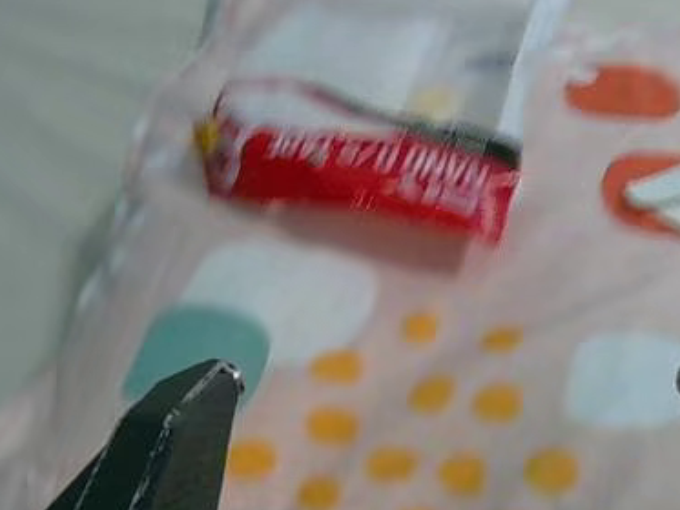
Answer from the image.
The camera is separated from the red wrapper @ 360,177 by 26.1 cm.
The picture puts pixel 507,203 at a depth of 25.4 cm.
The estimated depth of pixel 420,39 from the camera is 33.0 cm.
The camera sees pixel 250,135 at a depth of 28.1 cm.
Along the camera's viewing axis, pixel 199,164 is 30.2 cm out.
